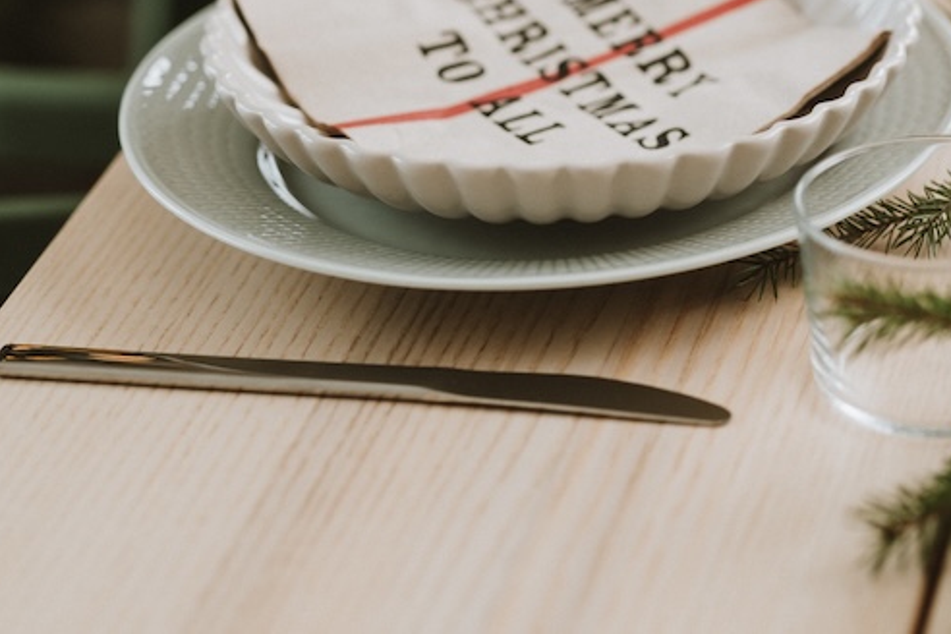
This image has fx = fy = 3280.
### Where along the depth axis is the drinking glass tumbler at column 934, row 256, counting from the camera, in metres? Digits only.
0.941

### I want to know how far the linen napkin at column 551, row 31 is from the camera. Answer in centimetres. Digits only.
106.0

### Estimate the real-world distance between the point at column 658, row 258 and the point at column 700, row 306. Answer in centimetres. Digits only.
2.6

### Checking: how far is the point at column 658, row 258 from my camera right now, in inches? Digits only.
37.5

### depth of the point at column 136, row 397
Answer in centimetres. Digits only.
93.3

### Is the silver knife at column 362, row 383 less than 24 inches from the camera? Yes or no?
No

